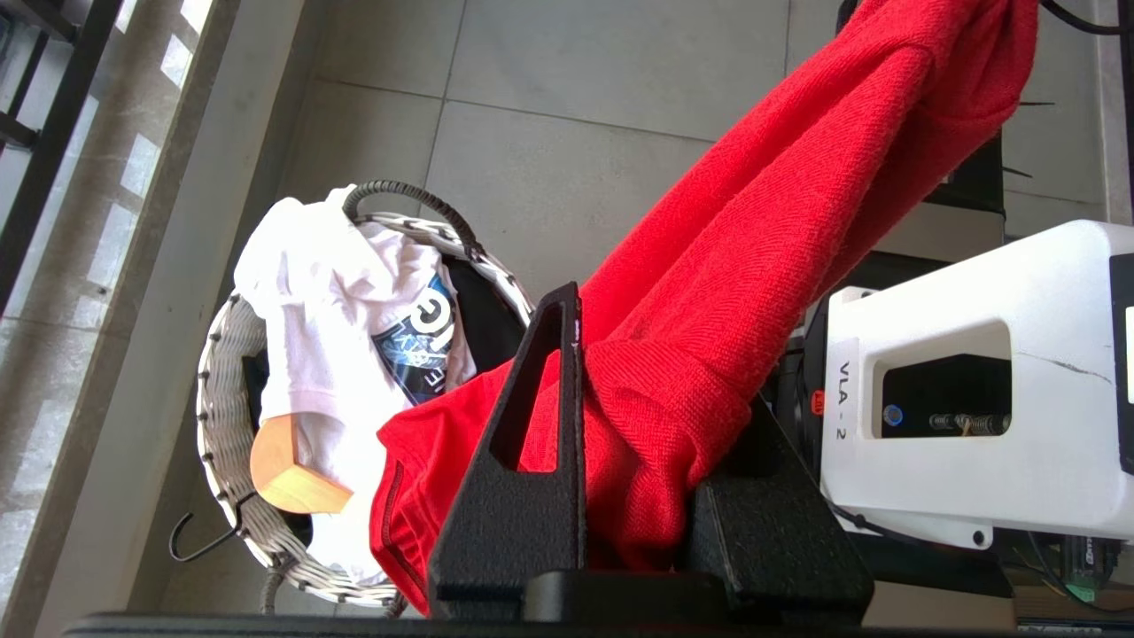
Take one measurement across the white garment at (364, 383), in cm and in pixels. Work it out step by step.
True size ≈ 20.9 cm
Opposite edges: (261, 404), (473, 362)
Apparent size = √((473 − 261)² + (404 − 362)²) = 216 px
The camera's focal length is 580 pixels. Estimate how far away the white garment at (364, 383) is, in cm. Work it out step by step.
Depth = focal length × true size / apparent size = 580 × 20.9 / 216 = 56.1 cm
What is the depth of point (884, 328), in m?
0.419
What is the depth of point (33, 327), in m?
0.628
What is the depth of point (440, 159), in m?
0.998
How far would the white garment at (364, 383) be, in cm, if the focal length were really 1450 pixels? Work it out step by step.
Depth = focal length × true size / apparent size = 1450 × 20.9 / 216 = 140.3 cm
